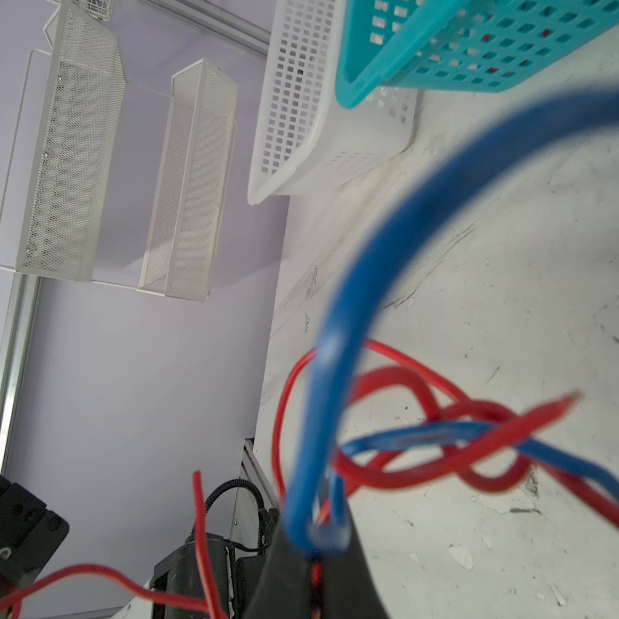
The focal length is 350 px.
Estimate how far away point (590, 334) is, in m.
0.165
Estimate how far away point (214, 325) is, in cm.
65.9
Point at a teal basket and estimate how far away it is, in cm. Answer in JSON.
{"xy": [478, 46], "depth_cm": 17.6}
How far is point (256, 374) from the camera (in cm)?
69.3
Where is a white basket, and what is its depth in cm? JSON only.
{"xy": [179, 261], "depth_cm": 48.9}
